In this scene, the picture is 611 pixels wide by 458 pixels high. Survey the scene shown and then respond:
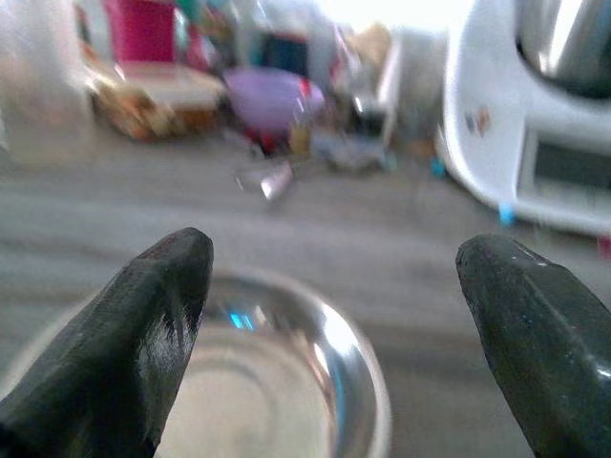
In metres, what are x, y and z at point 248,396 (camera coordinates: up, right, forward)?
(-0.076, -0.025, 0.170)

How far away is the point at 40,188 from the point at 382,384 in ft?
0.978

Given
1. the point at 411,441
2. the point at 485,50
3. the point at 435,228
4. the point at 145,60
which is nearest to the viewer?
the point at 411,441

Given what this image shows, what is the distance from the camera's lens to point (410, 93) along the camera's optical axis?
24.09 inches

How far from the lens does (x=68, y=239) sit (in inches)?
9.97

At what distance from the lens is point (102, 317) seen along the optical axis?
0.061 metres

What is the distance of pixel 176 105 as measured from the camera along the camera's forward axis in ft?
1.432

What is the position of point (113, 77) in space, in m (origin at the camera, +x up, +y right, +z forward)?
(0.154, -0.205, 0.409)

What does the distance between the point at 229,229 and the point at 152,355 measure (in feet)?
0.775

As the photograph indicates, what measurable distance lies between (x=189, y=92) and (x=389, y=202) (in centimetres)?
25.8

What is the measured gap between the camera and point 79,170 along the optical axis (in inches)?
13.70

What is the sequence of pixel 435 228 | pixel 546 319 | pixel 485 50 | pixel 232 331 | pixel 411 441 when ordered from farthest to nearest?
1. pixel 485 50
2. pixel 435 228
3. pixel 232 331
4. pixel 411 441
5. pixel 546 319

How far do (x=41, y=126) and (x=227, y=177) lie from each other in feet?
0.567

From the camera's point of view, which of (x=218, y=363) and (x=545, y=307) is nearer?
(x=545, y=307)

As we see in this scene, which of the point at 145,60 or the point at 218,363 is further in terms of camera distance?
the point at 145,60

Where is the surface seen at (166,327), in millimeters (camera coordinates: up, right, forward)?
(-19, -25, 70)

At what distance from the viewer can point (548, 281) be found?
7.0 centimetres

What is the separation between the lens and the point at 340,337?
20.7cm

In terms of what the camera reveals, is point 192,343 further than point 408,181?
No

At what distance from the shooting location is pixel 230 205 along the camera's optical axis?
334mm

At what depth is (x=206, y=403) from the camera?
16.4 centimetres

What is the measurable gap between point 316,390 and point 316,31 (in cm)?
58.7

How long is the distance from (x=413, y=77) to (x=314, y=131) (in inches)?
8.01
